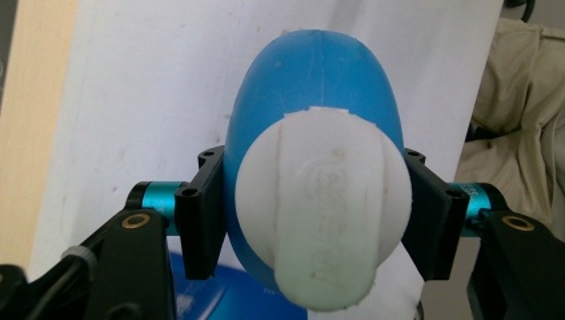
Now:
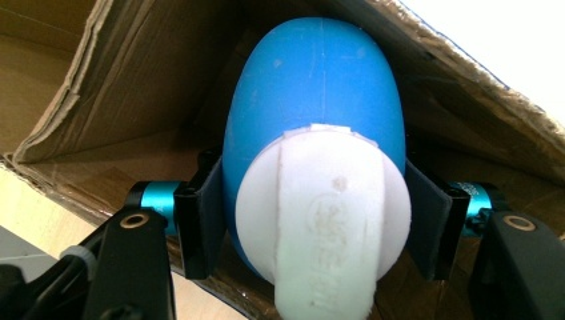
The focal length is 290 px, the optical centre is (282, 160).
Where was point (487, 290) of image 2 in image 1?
on the gripper
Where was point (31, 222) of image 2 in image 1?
out of view
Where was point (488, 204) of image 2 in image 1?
on the gripper
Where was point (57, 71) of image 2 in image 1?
out of view
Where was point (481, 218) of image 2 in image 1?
on the gripper
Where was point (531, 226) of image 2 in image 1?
on the gripper
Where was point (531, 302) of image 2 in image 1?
on the gripper
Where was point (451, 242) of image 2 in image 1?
on the gripper
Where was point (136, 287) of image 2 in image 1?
on the gripper
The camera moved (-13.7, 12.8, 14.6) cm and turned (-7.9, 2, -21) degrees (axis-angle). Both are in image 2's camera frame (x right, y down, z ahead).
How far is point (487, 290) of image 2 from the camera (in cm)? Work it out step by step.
Same point in image 1: it moves with the camera, so can't triangulate
Depth by eye: about 6.8 cm
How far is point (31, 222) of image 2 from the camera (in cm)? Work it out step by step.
Same point in image 1: out of view, so can't triangulate
Depth by eye: about 29.6 cm
